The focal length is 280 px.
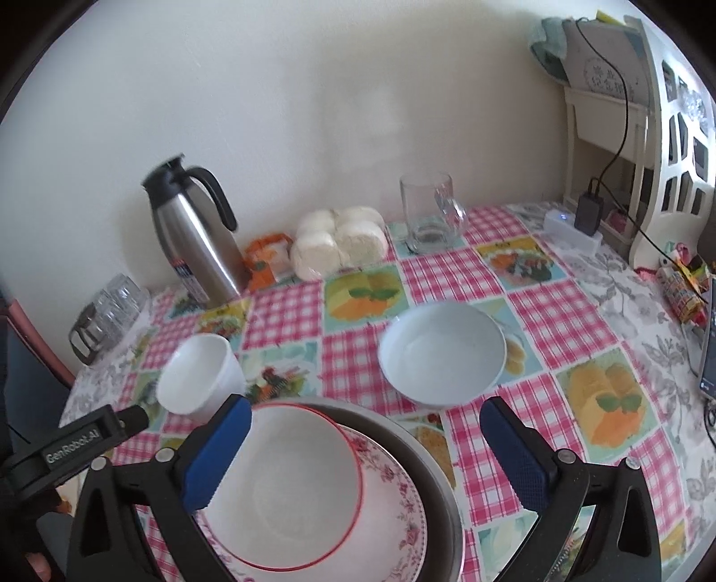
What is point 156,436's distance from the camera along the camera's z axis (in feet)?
0.917

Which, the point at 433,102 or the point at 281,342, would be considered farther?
the point at 433,102

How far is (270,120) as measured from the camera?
0.390 metres

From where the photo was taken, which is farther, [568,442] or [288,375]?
[288,375]

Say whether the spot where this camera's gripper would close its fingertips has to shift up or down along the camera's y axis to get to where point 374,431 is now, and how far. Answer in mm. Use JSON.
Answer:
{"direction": "down", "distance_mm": 50}

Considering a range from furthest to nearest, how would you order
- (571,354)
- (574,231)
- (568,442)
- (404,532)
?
(574,231), (571,354), (568,442), (404,532)

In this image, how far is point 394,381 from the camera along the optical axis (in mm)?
233

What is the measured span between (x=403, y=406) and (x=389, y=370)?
45 millimetres

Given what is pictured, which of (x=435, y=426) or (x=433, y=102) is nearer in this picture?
(x=435, y=426)

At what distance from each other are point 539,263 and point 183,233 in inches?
22.08

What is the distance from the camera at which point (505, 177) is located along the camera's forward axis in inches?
19.23

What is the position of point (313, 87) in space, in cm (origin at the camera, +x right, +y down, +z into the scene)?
(-8.8, -40.2, 35.5)

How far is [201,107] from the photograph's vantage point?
0.338 metres

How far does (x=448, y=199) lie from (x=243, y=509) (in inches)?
16.99

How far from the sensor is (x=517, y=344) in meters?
0.274

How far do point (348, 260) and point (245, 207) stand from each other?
10.96 inches

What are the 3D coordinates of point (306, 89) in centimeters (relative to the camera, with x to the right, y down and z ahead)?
(-10.0, -40.0, 35.7)

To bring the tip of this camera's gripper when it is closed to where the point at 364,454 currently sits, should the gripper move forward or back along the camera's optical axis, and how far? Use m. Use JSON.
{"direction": "forward", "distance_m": 0.062}

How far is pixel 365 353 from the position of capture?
31.6 centimetres

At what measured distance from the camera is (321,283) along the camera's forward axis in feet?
1.386

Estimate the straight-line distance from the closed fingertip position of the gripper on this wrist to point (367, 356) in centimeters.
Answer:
18.3

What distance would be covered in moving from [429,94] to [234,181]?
41.4 centimetres

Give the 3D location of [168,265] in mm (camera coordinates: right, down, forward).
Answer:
(-493, -127, 562)

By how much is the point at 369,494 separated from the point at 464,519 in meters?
0.084

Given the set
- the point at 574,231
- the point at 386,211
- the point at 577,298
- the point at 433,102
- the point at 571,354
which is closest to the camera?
the point at 571,354

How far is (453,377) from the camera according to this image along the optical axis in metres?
0.237

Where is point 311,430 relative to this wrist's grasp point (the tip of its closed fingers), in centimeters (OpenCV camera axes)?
(-3.7, 4.4, 4.9)
